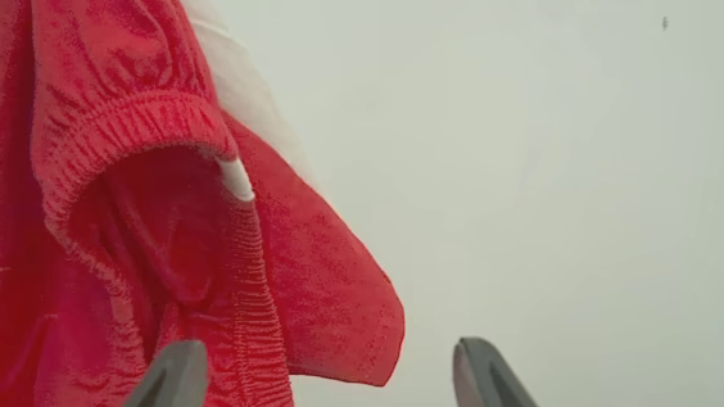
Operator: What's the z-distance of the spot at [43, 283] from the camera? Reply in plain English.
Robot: The distance between the lens and the spot at [43, 283] is 20.0 cm.
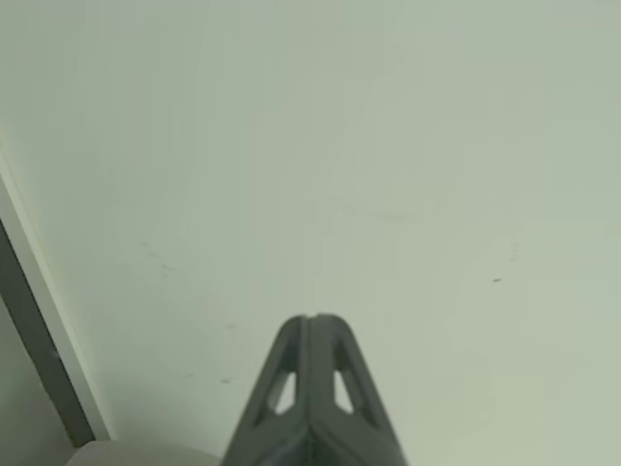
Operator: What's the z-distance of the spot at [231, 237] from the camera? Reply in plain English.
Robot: The distance between the lens and the spot at [231, 237] is 65.3 cm.
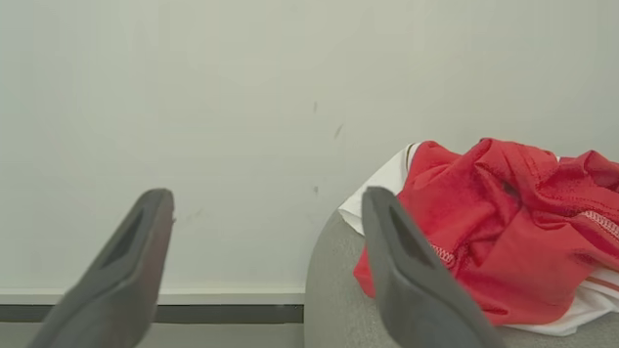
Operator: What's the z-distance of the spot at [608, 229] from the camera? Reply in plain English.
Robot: The distance between the lens and the spot at [608, 229] is 31.1 cm.
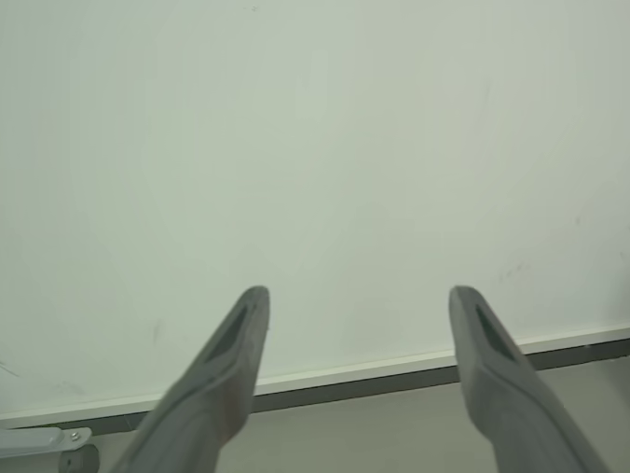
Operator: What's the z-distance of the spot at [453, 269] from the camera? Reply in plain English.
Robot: The distance between the lens and the spot at [453, 269] is 67.5 cm.
